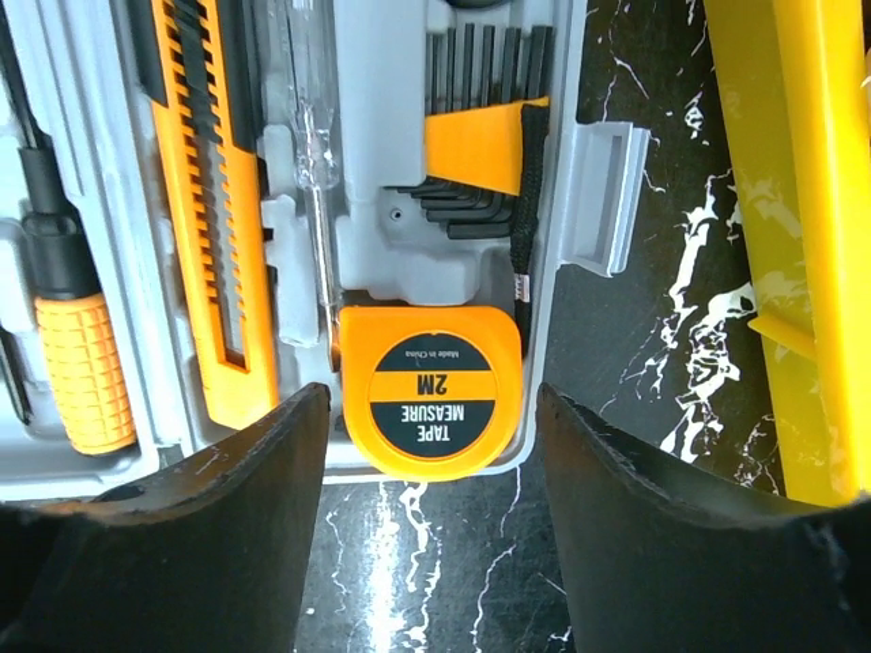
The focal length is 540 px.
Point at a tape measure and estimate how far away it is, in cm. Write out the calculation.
Location: (430, 374)
Edge pixels: (344, 393), (521, 393)
Span in pixels = 521 − 344 = 177 px
Real span ≈ 5.7 cm
Distance = focal length × real span / span in pixels = 540 × 5.7 / 177 = 17.4 cm
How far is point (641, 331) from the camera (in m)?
0.209
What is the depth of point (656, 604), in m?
0.069
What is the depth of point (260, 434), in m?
0.105
